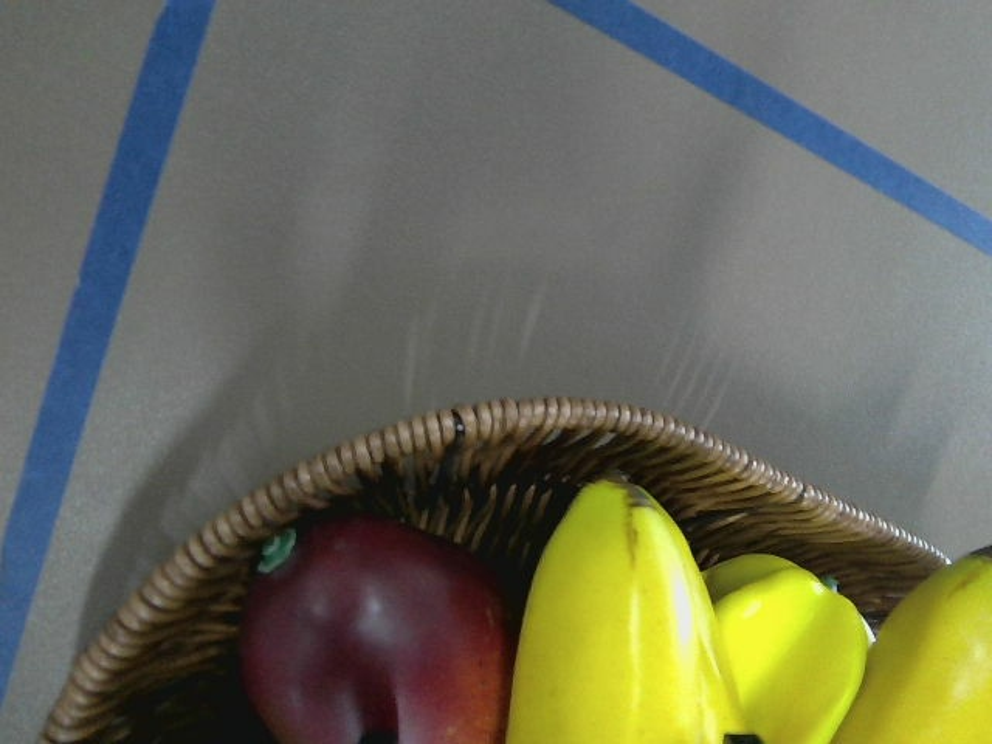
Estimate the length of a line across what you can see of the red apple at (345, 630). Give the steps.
Actual span ~ 5.8 cm
Endpoints: (245, 630), (506, 630)
Apparent span = 506 - 245 = 261 px
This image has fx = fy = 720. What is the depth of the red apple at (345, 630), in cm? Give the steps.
Distance from the camera = focal length * actual span / apparent span = 720 * 5.8 / 261 = 16.0 cm
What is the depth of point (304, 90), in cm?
17.0
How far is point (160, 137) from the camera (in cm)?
16.4
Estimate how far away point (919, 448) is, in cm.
27.5
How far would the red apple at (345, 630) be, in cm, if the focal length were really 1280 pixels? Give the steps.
Distance from the camera = focal length * actual span / apparent span = 1280 * 5.8 / 261 = 28.4 cm
